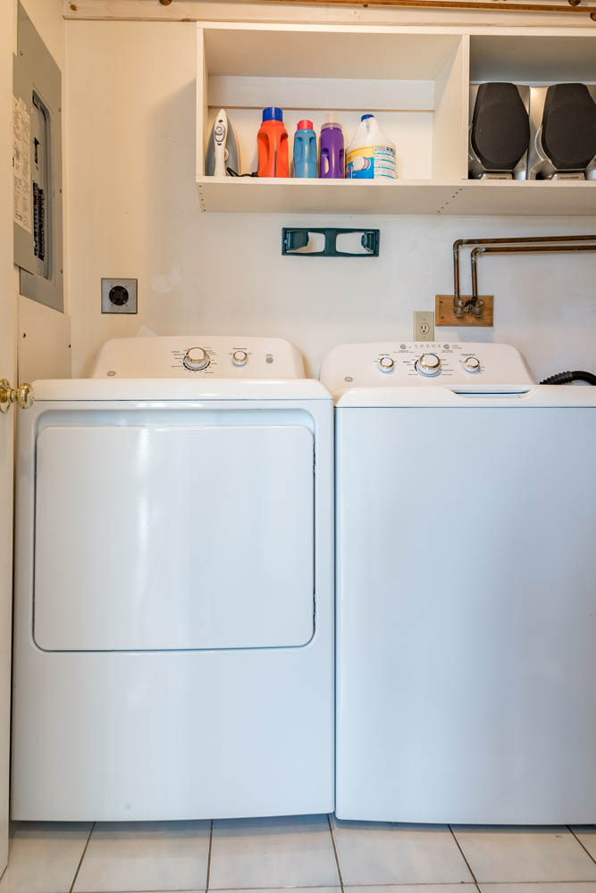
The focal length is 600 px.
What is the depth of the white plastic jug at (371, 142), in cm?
168.0
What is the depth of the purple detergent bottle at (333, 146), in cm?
172.2
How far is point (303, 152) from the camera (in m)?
1.683
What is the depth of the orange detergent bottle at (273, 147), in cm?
170.7
